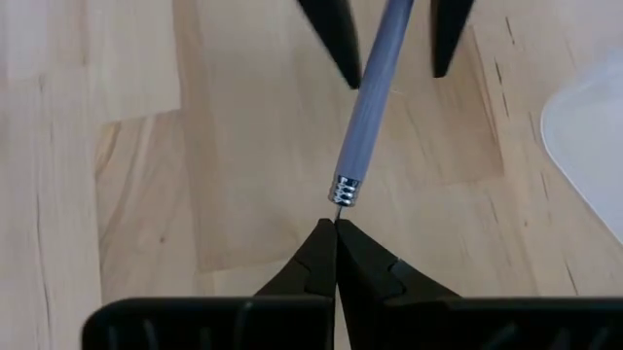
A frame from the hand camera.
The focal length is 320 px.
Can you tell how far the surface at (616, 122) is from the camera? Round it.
approximately 13 cm
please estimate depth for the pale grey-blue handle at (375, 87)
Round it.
approximately 10 cm
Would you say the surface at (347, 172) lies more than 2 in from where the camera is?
yes
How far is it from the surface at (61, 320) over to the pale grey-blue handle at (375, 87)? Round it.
approximately 16 cm
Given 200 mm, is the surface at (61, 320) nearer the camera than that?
yes
